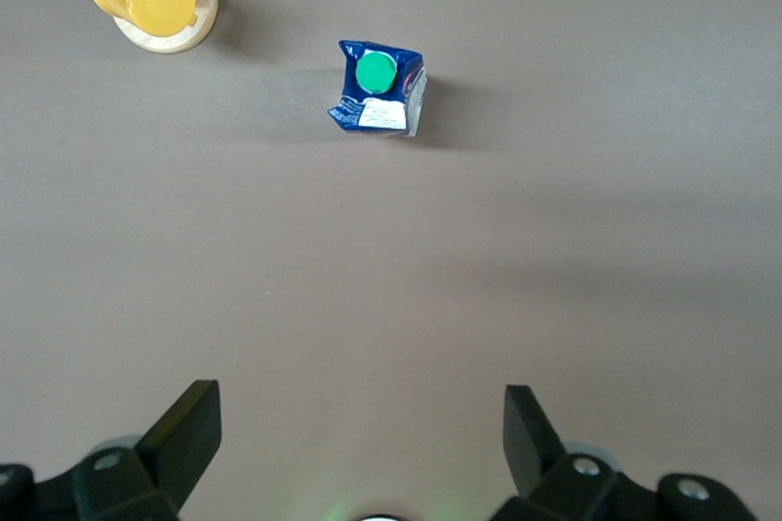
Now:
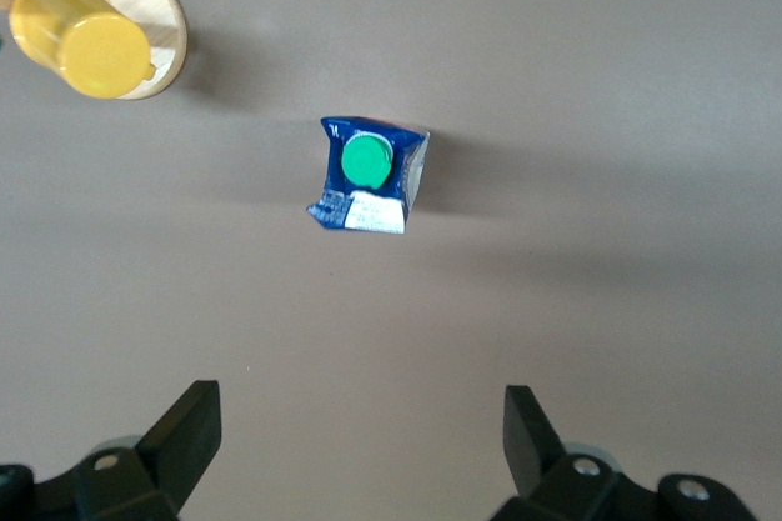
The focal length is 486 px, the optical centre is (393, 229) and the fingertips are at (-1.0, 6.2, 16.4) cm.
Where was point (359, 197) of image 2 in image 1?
[369, 103]
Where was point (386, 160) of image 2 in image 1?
[391, 69]
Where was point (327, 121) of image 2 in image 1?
[344, 43]
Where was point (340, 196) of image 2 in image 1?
[355, 103]
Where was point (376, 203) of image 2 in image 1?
[384, 106]
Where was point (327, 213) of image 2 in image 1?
[345, 115]
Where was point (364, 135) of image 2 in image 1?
[373, 52]
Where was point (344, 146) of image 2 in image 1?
[357, 62]
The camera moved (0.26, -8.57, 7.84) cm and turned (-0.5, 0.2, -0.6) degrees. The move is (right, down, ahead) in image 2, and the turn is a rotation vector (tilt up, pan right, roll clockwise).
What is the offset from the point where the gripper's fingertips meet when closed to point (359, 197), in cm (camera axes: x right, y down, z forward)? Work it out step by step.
Same point in image 1: (369, 103)
Lens distortion: small
Without the rotation = (369, 103) rotated by (0.5, -0.2, 0.6) degrees = (369, 98)
Parallax in y = 98 - 197 = -99 px
Pixels from centre = 98 - 229 = -131 px
Depth = (focal length * move down - pixels from centre * move ahead) / parallax = (486 * (-8.57) - (-131) * 7.84) / (-99) = (-4165.02 - (-1027.04)) / (-99) = -3137.98 / (-99) = 31.7 cm
Right of the camera = (x - centre x) * depth / focal length = (359 - 393) * 31.7 / 486 = -2.2 cm
Down from the camera = (y - centre y) * depth / focal length = (197 - 229) * 31.7 / 486 = -2.1 cm
Offset = (right, down, depth) - fingertips = (-2.2, -2.1, 31.7) - (-1.0, 6.2, 16.4) = (-1.2, -8.3, 15.3) cm
Between the fingers? no
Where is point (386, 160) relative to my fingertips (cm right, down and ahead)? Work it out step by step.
Same point in image 1: (391, 69)
Lens distortion: small
Without the rotation = (391, 69) rotated by (0.5, -0.2, 0.6) degrees = (391, 64)
Parallax in y = 64 - 160 = -96 px
Pixels from centre = 64 - 229 = -165 px
Depth = (focal length * move down - pixels from centre * move ahead) / parallax = (486 * (-8.57) - (-165) * 7.84) / (-96) = (-4165.02 - (-1293.6)) / (-96) = -2871.42 / (-96) = 29.9 cm
Right of the camera = (x - centre x) * depth / focal length = (386 - 393) * 29.9 / 486 = -0.4 cm
Down from the camera = (y - centre y) * depth / focal length = (160 - 229) * 29.9 / 486 = -4.2 cm
Offset = (right, down, depth) - fingertips = (-0.4, -4.2, 29.9) - (-1.0, 6.2, 16.4) = (0.6, -10.4, 13.5) cm
Between the fingers? no
